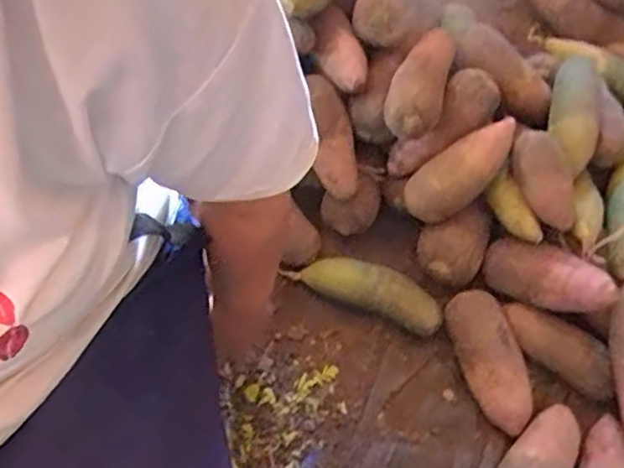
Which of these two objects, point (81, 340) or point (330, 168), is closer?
point (81, 340)

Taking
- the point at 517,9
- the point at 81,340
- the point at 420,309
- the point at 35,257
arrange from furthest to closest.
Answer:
the point at 517,9 → the point at 420,309 → the point at 81,340 → the point at 35,257

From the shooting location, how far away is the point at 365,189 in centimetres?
82.2

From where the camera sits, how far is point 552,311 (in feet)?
2.60

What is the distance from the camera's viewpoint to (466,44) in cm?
80.1

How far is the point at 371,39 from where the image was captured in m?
0.78

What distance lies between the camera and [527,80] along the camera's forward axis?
806 millimetres

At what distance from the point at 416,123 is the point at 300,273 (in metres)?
0.23

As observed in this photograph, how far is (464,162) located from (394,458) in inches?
13.67

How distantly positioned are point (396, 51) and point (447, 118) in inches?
4.06

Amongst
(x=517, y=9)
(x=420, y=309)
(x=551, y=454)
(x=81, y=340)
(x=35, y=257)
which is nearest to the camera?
(x=35, y=257)

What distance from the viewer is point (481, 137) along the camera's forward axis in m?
0.75

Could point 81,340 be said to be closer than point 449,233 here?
Yes

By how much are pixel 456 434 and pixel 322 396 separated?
162mm

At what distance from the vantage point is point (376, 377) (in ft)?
2.59

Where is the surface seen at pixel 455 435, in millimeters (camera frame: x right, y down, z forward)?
(167, 235, 765)

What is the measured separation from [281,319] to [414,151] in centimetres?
26.4

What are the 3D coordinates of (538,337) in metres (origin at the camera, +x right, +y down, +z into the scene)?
(0.268, 0.123, 0.776)

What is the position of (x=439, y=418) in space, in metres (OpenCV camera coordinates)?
(0.150, 0.218, 0.774)

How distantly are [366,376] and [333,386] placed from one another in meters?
0.04

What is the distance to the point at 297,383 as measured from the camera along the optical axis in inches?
30.61

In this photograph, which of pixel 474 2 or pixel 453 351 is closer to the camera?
pixel 453 351

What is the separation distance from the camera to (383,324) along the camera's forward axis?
2.681 feet
